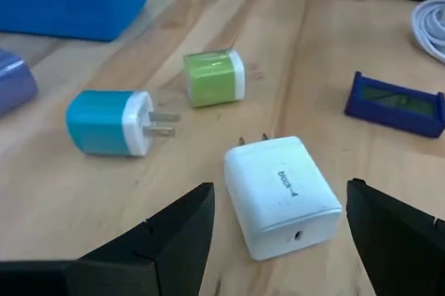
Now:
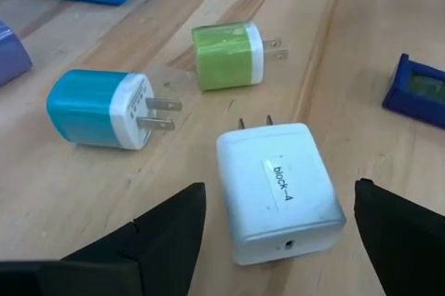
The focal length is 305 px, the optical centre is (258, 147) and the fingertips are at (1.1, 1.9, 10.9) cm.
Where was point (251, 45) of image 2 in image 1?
[234, 67]
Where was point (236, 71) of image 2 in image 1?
[223, 89]
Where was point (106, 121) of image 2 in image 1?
[118, 130]
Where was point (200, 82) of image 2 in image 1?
[191, 100]
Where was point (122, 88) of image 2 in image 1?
[131, 103]
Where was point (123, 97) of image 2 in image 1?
[132, 109]
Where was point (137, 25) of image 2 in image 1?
[130, 57]
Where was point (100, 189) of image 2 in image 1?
[111, 190]
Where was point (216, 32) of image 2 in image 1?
[204, 57]
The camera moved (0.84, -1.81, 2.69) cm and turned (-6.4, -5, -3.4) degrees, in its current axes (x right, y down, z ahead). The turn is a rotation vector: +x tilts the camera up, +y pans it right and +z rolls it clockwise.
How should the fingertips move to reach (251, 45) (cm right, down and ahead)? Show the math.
Same point in image 1: (234, 67)
Lens distortion: small
Without the rotation = (234, 67) rotated by (6.4, 5, 3.4) degrees = (266, 29)
Shift in y = 29 - 45 = -16 px
Pixels from centre = 29 - 147 = -118 px
Depth = (focal length * move down - pixels from centre * move ahead) / shift = (305 * (-1.81) - (-118) * 2.69) / (-16) = (-552.05 - (-317.42)) / (-16) = -234.63 / (-16) = 14.7 cm
Right of the camera = (x - centre x) * depth / focal length = (251 - 258) * 14.7 / 305 = -0.3 cm
Down from the camera = (y - centre y) * depth / focal length = (45 - 147) * 14.7 / 305 = -4.9 cm
From the fingertips = (right, down, depth) - fingertips = (-0.3, -4.9, 14.7) - (1.1, 1.9, 10.9) = (-1.4, -6.8, 3.8) cm
If I closed now, would that point be between the fingertips? no
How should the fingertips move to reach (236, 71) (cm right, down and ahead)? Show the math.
Same point in image 1: (223, 89)
Lens distortion: small
Without the rotation = (223, 89) rotated by (6.4, 5, 3.4) degrees = (254, 52)
Shift in y = 52 - 71 = -19 px
Pixels from centre = 52 - 147 = -95 px
Depth = (focal length * move down - pixels from centre * move ahead) / shift = (305 * (-1.81) - (-95) * 2.69) / (-19) = (-552.05 - (-255.55)) / (-19) = -296.5 / (-19) = 15.6 cm
Right of the camera = (x - centre x) * depth / focal length = (236 - 258) * 15.6 / 305 = -1.1 cm
Down from the camera = (y - centre y) * depth / focal length = (71 - 147) * 15.6 / 305 = -3.9 cm
From the fingertips = (right, down, depth) - fingertips = (-1.1, -3.9, 15.6) - (1.1, 1.9, 10.9) = (-2.2, -5.8, 4.7) cm
If I closed now, would that point be between the fingertips? no
